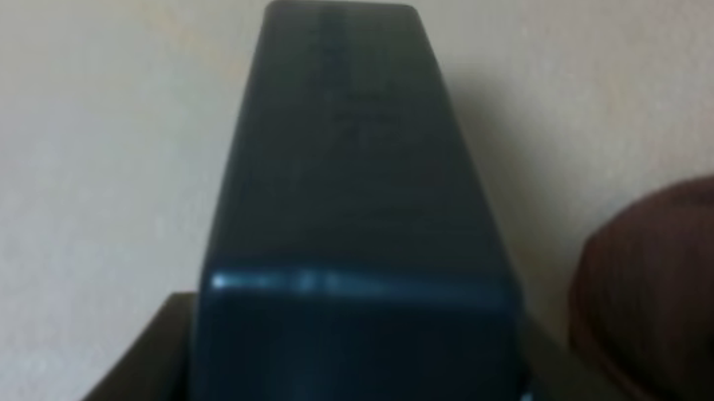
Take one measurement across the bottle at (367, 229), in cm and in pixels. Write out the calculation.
Actual size ≈ 3.3 cm
Edge pixels: (214, 226), (498, 233)
Size in pixels = √((498 − 214)² + (233 − 226)²) = 284 px
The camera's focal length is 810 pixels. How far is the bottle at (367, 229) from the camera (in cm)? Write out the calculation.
Depth = focal length × actual size / size in pixels = 810 × 3.3 / 284 = 9.4 cm
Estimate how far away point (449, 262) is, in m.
0.088
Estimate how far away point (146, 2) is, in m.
0.238
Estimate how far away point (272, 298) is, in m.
0.086
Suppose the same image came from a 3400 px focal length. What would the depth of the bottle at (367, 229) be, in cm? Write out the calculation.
Depth = focal length × actual size / size in pixels = 3400 × 3.3 / 284 = 39.5 cm
